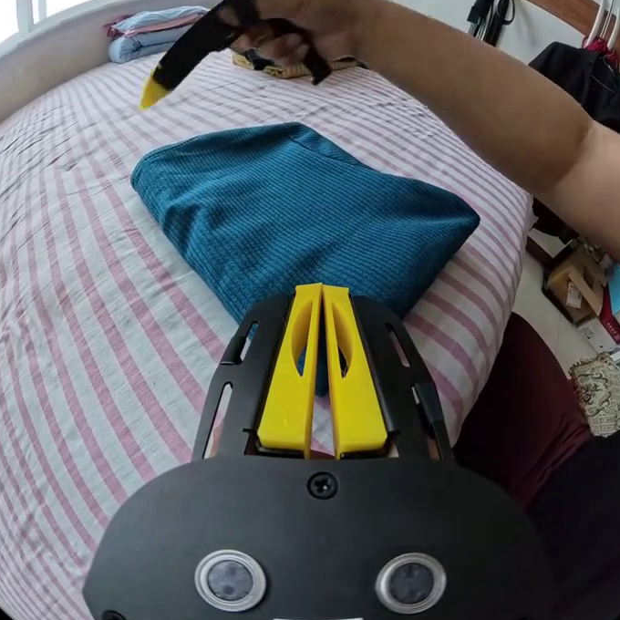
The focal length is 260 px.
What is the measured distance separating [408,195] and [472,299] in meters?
0.143

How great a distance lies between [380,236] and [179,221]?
207mm

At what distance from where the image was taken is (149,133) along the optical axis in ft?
1.220

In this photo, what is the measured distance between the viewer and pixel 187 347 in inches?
8.41

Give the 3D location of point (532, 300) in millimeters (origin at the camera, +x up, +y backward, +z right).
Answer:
(26, -1101, 1245)

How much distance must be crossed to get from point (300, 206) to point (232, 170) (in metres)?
0.117

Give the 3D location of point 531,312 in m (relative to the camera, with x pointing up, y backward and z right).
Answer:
(-0.038, -1.060, 1.180)

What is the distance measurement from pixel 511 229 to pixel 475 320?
0.250 meters

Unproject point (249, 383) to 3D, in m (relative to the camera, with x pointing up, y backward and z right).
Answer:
(-0.023, -0.078, -0.019)

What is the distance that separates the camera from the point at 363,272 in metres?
0.215

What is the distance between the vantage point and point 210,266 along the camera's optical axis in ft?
0.731

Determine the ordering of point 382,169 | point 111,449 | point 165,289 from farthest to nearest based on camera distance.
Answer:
point 382,169 > point 165,289 > point 111,449

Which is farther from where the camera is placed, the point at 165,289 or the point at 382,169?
the point at 382,169

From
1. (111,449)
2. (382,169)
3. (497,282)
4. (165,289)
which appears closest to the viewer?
(111,449)

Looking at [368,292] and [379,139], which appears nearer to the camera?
[368,292]

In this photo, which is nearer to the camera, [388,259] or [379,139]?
[388,259]

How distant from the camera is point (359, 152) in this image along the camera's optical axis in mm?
385

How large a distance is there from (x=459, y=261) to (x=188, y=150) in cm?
39.1

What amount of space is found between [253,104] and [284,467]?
64.7cm

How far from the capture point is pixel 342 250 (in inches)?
9.10

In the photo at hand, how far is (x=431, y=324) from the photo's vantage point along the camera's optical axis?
240 millimetres

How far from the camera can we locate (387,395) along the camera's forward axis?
0.074m

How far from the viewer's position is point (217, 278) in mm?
220
